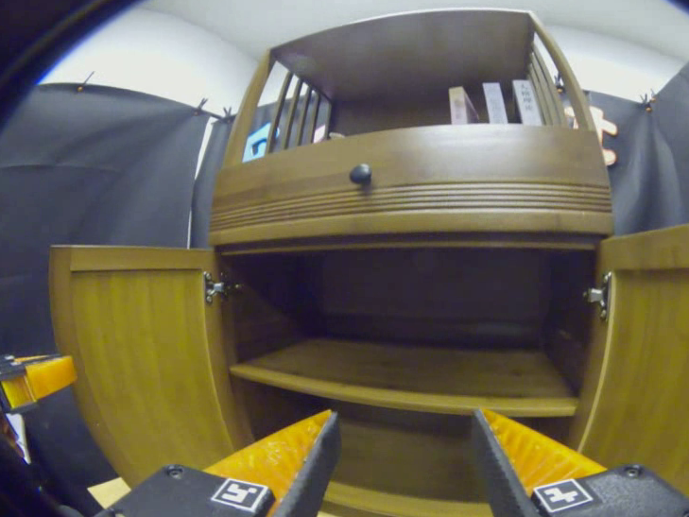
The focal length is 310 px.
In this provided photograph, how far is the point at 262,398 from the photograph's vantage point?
0.485 m

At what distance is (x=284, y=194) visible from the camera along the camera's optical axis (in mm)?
385

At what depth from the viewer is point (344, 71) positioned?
0.656 metres

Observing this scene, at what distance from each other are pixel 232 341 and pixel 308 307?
231 mm

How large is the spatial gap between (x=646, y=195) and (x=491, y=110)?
641 millimetres

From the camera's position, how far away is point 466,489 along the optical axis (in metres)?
0.373

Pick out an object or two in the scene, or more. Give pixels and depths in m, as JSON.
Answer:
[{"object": "dark knob", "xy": [360, 174], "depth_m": 0.327}]

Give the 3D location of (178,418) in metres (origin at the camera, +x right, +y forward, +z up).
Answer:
(-0.246, 0.318, -0.231)

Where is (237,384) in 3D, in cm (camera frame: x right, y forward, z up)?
(-18.6, 43.9, -22.3)

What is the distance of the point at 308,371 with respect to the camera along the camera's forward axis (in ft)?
1.412

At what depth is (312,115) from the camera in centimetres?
77.4

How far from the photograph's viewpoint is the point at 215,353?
411mm

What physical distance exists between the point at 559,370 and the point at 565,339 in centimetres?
6.1

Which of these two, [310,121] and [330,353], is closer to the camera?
[330,353]

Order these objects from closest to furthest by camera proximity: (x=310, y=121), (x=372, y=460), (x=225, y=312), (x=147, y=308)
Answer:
1. (x=147, y=308)
2. (x=225, y=312)
3. (x=372, y=460)
4. (x=310, y=121)

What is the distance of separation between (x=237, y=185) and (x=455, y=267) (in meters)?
0.430

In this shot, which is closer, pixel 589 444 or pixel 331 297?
pixel 589 444

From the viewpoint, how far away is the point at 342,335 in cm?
65.3
